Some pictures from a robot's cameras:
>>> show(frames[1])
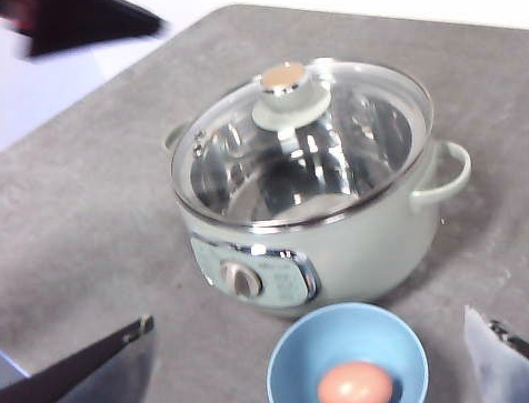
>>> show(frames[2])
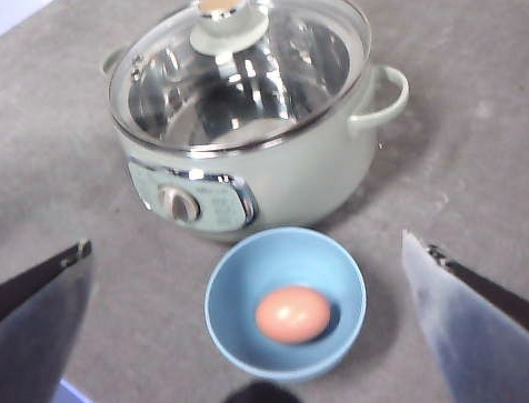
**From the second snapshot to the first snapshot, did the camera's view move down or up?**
up

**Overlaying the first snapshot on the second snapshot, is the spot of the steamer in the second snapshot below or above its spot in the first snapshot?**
above

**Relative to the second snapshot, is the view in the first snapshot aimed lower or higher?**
higher

